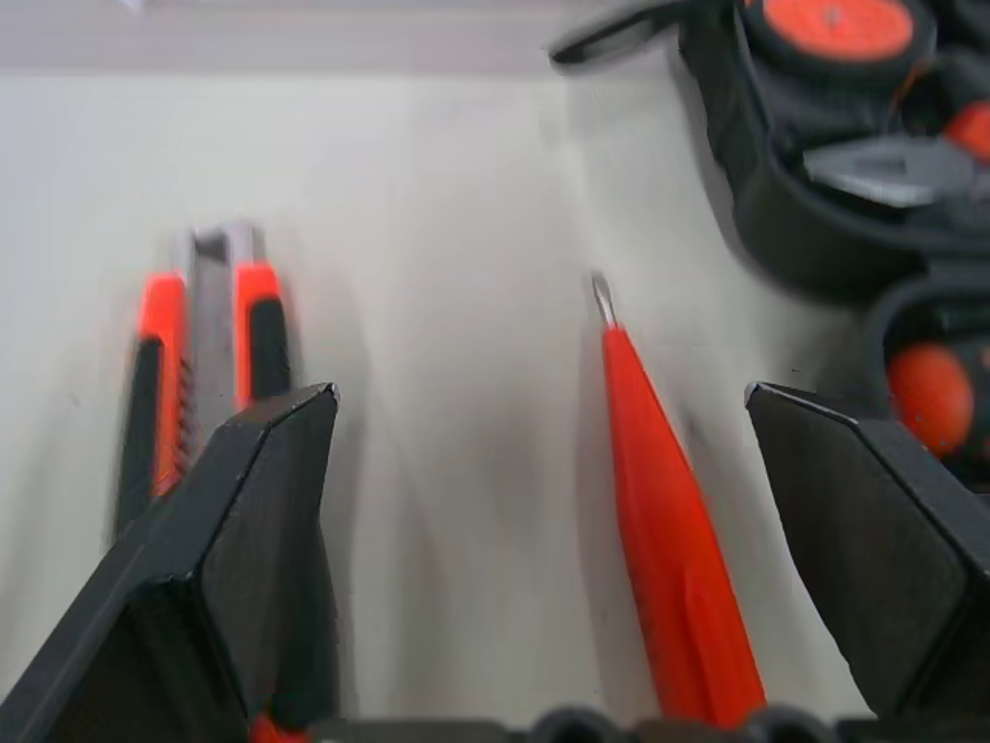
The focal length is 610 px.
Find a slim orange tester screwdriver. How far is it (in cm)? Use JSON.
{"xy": [665, 528], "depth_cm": 11.0}
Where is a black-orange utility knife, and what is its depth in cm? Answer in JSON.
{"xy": [201, 373], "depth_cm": 12.8}
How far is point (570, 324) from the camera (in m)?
0.145
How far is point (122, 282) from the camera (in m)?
0.143
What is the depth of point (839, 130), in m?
0.154
